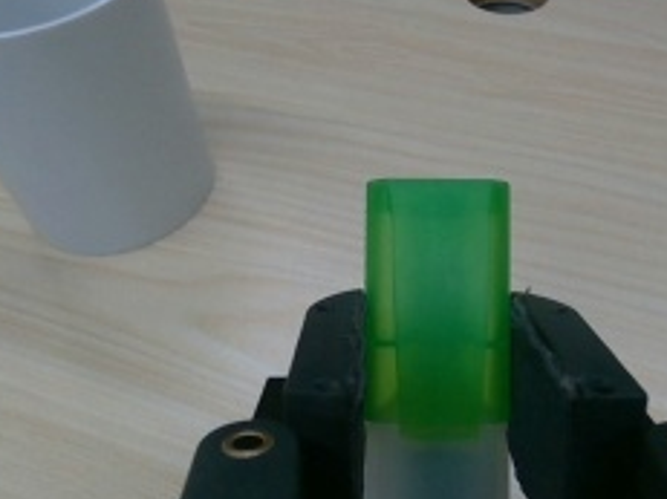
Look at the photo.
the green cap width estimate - 2.0 cm.
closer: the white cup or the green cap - The green cap.
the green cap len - 3.7 cm.
